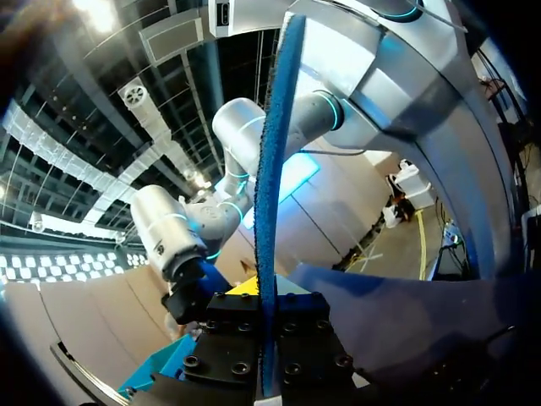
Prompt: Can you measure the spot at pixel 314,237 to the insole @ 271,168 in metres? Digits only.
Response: 2.25

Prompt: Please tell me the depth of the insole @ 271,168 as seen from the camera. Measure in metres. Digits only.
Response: 0.06

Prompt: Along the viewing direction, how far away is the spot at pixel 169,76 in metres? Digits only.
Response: 2.72

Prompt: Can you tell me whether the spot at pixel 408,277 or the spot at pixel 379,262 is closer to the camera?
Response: spot at pixel 408,277

